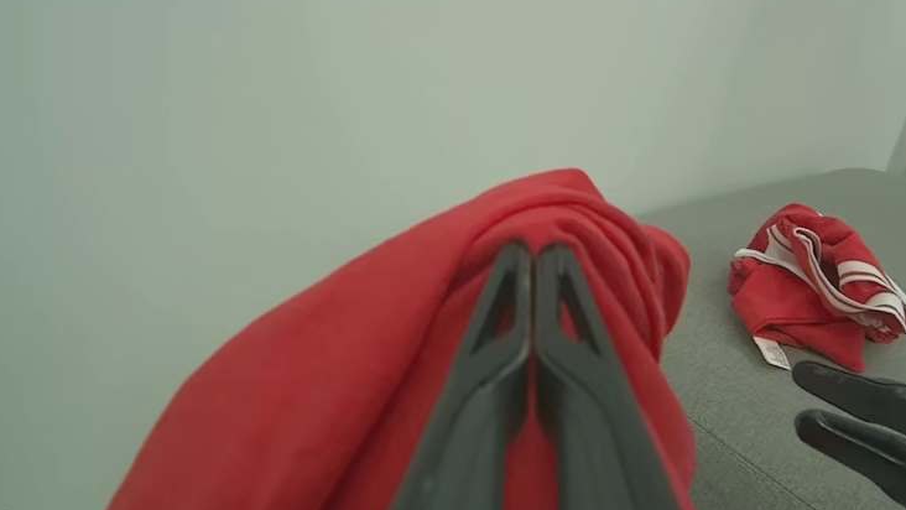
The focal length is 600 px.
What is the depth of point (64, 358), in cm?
45.2
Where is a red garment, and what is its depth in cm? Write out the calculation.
Position in the image: (817, 297)
Edges: (762, 338), (870, 252)
Span in pixels = √((870 − 762)² + (338 − 252)²) = 138 px
Actual span ≈ 11.4 cm
Distance from the camera = focal length × actual span ÷ span in pixels = 600 × 11.4 ÷ 138 = 49.6 cm
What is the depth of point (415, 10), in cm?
52.4
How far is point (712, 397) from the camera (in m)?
0.476
